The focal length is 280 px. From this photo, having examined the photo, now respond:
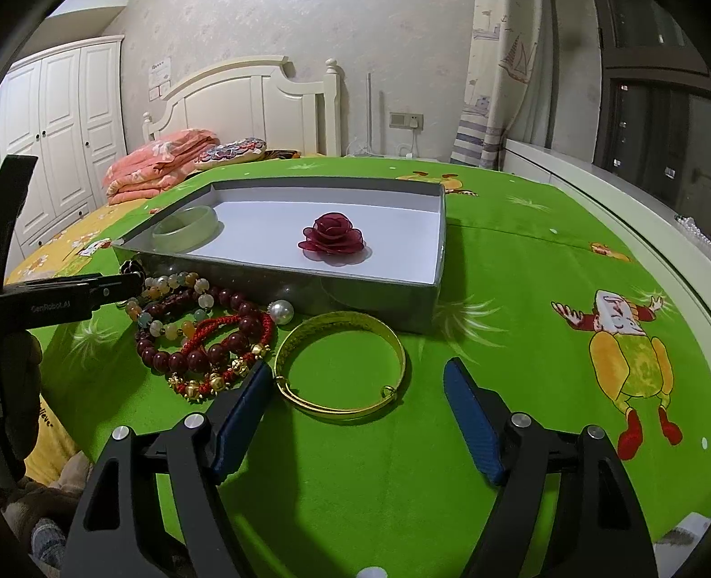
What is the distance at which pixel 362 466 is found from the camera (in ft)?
0.294

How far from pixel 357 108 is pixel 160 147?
42.18 inches

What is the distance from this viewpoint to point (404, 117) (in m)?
1.233

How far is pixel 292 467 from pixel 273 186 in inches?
11.52

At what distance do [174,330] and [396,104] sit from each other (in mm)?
1477

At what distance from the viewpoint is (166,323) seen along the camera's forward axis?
0.499 feet

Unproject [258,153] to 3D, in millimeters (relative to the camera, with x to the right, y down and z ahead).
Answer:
(-452, -629, 1130)

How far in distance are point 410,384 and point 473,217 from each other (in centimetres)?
21.5

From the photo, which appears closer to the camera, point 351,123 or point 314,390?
point 314,390

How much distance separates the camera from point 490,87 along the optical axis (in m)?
0.789

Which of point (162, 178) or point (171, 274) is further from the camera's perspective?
point (162, 178)

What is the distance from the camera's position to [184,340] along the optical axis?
14.1 centimetres

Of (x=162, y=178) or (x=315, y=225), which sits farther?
(x=162, y=178)

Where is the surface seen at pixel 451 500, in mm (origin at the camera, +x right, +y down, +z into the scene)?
(34, 76, 75)

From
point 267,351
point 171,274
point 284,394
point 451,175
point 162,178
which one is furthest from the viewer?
point 162,178

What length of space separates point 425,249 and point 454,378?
0.128 m

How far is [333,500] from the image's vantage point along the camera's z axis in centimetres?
7.8

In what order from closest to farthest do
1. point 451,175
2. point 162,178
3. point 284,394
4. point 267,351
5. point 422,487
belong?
point 422,487 < point 284,394 < point 267,351 < point 451,175 < point 162,178

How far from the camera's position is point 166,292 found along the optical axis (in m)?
0.168

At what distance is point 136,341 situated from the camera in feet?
0.455

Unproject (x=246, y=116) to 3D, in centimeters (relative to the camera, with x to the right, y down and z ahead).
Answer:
(-64.7, -102.3, 133.0)

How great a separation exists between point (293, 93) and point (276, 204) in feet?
4.426

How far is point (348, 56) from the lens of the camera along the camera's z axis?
3.536 feet
